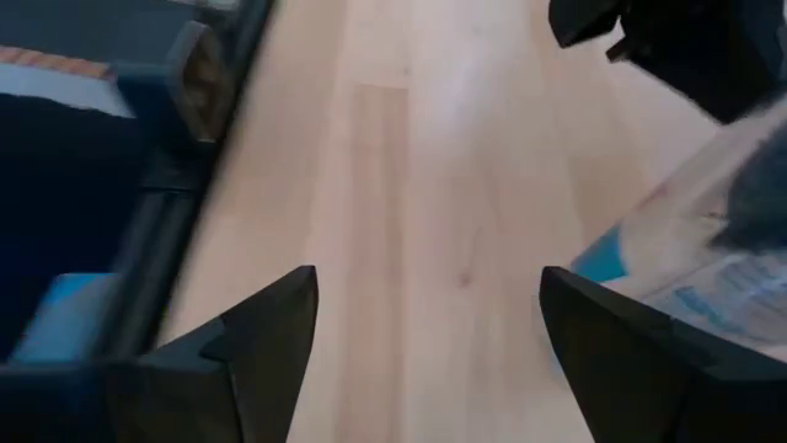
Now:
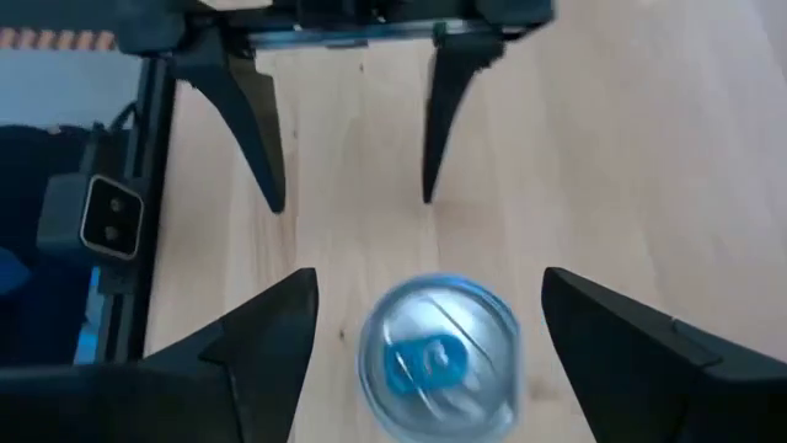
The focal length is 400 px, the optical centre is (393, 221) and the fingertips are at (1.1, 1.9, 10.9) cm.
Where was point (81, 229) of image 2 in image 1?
[182, 68]
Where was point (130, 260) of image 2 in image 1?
[205, 145]
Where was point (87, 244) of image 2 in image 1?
[182, 87]
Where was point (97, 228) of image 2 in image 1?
[188, 78]
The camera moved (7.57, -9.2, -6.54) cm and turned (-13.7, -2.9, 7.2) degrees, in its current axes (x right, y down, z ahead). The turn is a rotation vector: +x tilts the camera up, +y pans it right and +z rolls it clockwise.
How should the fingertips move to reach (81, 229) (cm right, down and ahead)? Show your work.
Match in image 1: (182, 68)
Lens distortion: small
Without the rotation = (182, 68) rotated by (13.7, 2.9, -7.2) degrees = (158, -17)
Parallax in y = -17 - 229 = -246 px
Pixels from centre = -17 - 221 = -238 px
Depth = (focal length * move down - pixels from centre * move ahead) / parallax = (400 * (-9.2) - (-238) * (-6.54)) / (-246) = (-3680 - 1556.52) / (-246) = -5236.52 / (-246) = 21.3 cm
Right of the camera: about -16.8 cm
Down from the camera: about 0.4 cm
From the fingertips = (right, down, depth) - fingertips = (-16.8, 0.4, 21.3) - (1.1, 1.9, 10.9) = (-17.9, -1.5, 10.4) cm
If I closed now, would that point be between the fingertips? no
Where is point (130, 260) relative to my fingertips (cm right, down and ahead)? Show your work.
Match in image 1: (205, 145)
Lens distortion: small
Without the rotation = (205, 145) rotated by (13.7, 2.9, -7.2) degrees = (203, 68)
Parallax in y = 68 - 260 = -192 px
Pixels from centre = 68 - 221 = -153 px
Depth = (focal length * move down - pixels from centre * move ahead) / parallax = (400 * (-9.2) - (-153) * (-6.54)) / (-192) = (-3680 - 1000.62) / (-192) = -4680.62 / (-192) = 24.4 cm
Right of the camera: about -16.2 cm
Down from the camera: about 2.4 cm
From the fingertips = (right, down, depth) - fingertips = (-16.2, 2.4, 24.4) - (1.1, 1.9, 10.9) = (-17.3, 0.5, 13.5) cm
If I closed now, would that point be between the fingertips? no
